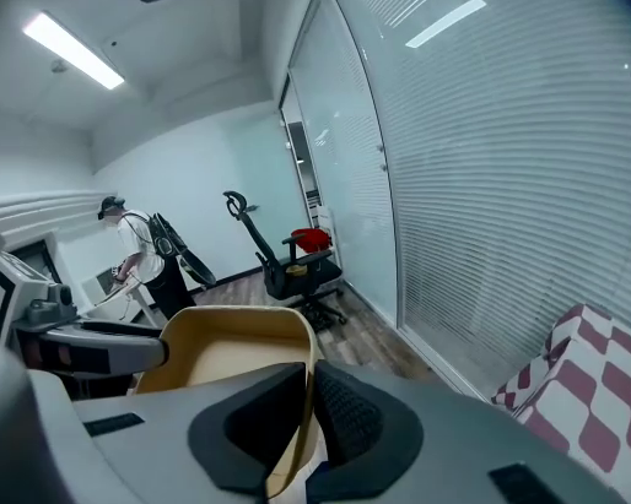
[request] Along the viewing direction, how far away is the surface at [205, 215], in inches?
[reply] 96 in
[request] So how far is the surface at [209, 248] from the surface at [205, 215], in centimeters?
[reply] 49 cm
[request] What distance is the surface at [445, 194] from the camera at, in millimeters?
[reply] 606 mm
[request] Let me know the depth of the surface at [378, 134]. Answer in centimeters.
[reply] 82 cm
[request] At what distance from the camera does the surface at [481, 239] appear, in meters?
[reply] 0.51 m
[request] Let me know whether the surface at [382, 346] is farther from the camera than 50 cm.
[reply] yes
